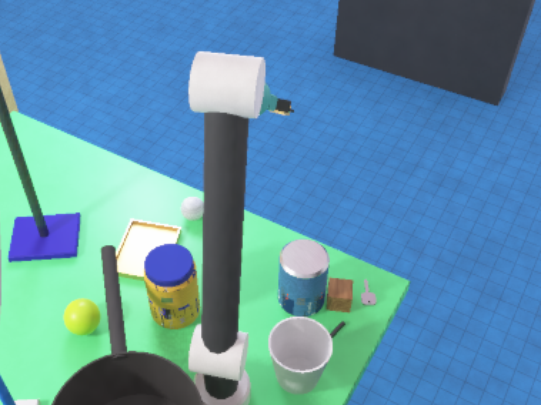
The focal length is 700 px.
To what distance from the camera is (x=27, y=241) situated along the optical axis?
117.6cm

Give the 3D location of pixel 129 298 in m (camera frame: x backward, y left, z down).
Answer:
(-1.120, 0.231, 0.157)

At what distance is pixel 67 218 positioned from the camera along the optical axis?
1.213 m

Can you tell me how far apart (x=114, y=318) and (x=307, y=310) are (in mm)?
304

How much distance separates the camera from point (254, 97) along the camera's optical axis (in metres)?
0.691

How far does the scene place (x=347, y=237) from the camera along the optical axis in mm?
2142

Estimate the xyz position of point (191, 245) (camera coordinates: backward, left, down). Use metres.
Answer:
(-1.197, 0.137, 0.075)

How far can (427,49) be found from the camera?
2541 millimetres

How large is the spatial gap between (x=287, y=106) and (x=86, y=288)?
0.444 meters

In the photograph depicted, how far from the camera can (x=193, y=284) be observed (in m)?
1.027

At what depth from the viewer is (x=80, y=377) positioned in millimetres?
911

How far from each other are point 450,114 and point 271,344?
5.719ft

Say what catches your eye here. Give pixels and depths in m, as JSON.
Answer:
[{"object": "can", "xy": [303, 277], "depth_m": 1.026}, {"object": "tray", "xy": [140, 244], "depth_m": 1.193}]

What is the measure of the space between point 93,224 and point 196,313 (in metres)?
0.280

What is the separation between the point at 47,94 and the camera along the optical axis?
2.590 meters
